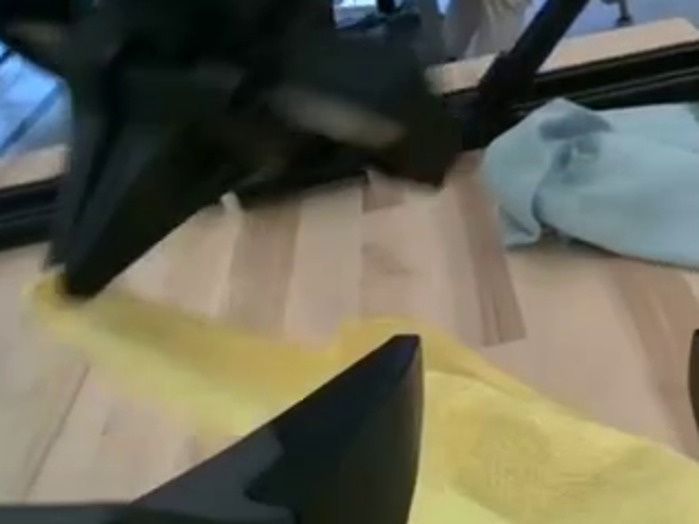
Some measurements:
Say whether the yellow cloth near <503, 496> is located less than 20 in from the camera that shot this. yes
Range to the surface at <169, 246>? 21.0 in
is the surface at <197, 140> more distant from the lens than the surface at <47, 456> no
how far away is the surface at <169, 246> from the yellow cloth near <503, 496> 12.8 in
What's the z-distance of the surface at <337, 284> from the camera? 17.3 in
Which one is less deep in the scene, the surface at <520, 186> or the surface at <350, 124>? the surface at <350, 124>
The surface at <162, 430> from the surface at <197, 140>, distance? 7.5 in
